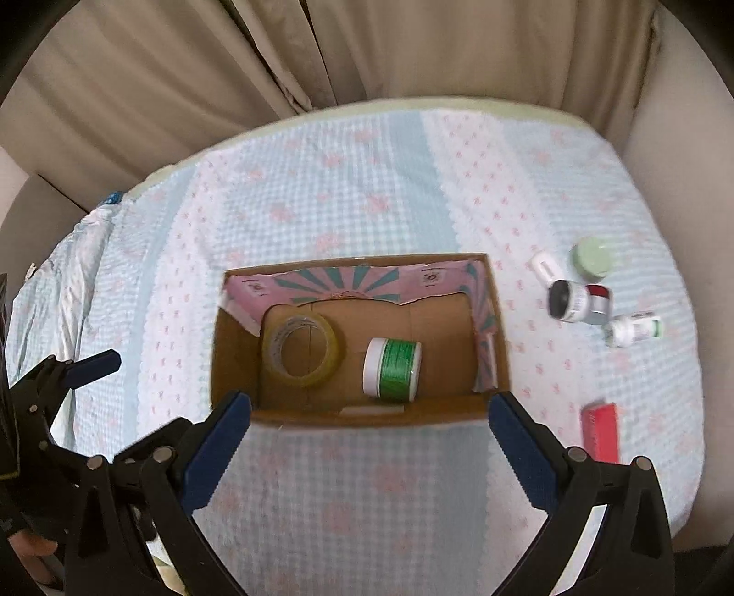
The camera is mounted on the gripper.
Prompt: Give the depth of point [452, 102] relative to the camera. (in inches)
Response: 19.7 in

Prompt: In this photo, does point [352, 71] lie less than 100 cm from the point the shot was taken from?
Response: yes

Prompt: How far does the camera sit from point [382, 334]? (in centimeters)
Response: 36.1 cm

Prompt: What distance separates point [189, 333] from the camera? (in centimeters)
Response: 41.1 cm

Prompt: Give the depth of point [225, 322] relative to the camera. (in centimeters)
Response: 31.1 cm

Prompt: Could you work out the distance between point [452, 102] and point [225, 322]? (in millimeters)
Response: 654 mm

